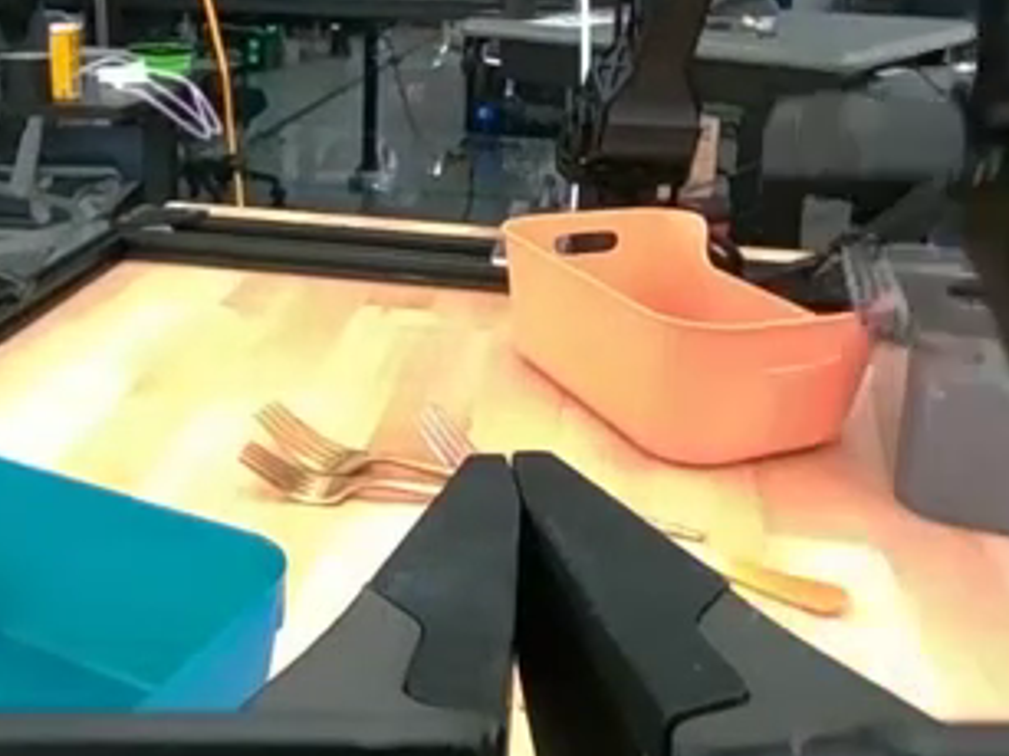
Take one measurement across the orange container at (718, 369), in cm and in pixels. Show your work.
True size ~ 22.1 cm
Edges: (505, 227), (832, 435)
Apparent size = sqrt((832 - 505)**2 + (435 - 227)**2) = 388 px
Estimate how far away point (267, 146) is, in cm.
381.8
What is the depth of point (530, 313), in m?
0.61
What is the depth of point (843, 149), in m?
0.31
